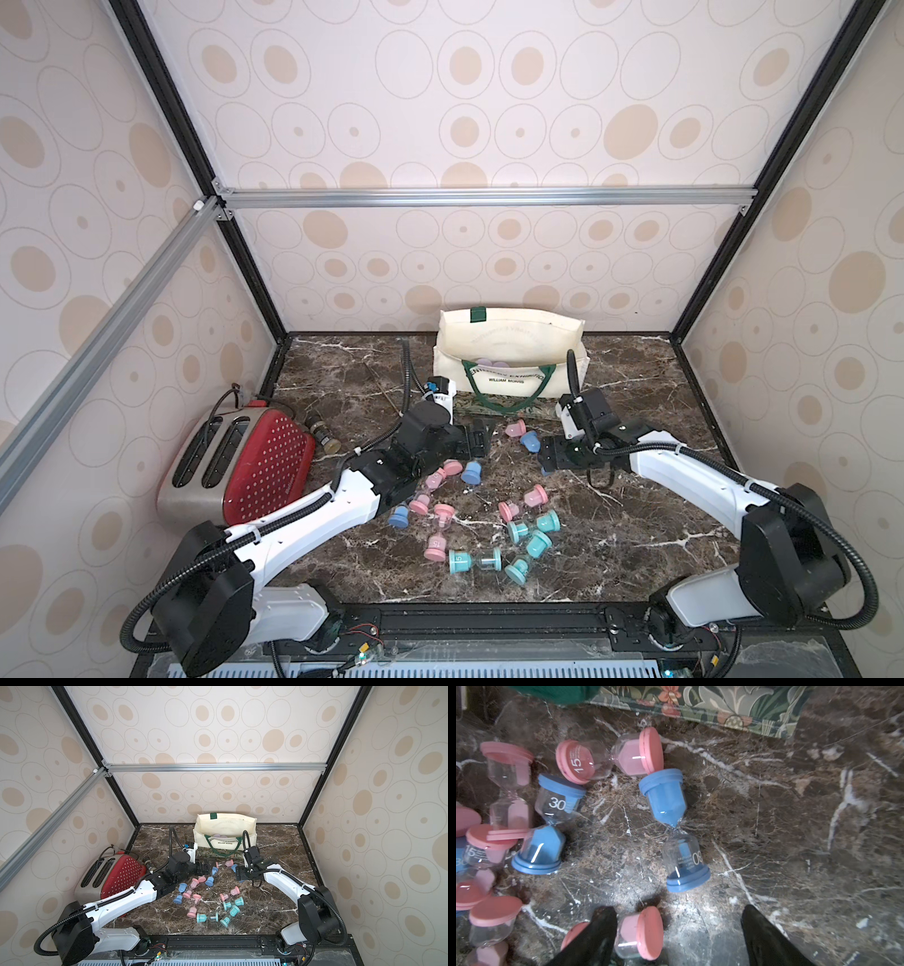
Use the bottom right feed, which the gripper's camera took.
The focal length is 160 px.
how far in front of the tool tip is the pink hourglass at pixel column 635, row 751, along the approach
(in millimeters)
93 mm.
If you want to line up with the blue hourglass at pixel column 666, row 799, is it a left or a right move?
Left.
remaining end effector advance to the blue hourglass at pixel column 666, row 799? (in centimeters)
7.4 cm.
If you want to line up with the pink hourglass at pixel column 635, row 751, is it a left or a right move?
Left.
